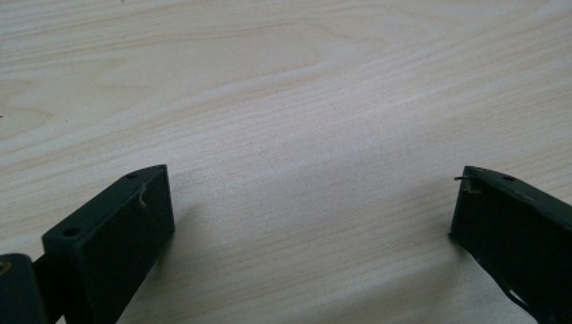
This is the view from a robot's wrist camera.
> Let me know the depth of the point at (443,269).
Approximately 10.6 cm.
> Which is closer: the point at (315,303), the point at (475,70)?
The point at (315,303).
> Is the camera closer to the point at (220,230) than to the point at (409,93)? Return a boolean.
True
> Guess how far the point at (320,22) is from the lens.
Approximately 15.2 cm.
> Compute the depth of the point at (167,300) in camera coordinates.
Approximately 10.2 cm.
